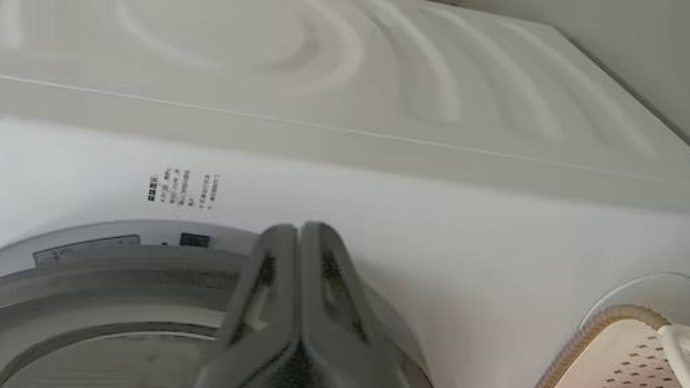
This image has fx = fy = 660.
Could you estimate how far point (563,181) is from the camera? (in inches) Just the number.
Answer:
20.5
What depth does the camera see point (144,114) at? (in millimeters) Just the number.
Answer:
449
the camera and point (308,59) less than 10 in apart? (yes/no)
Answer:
No.
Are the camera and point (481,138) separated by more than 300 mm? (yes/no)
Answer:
Yes.
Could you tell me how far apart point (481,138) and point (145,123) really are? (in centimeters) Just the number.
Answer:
27.2
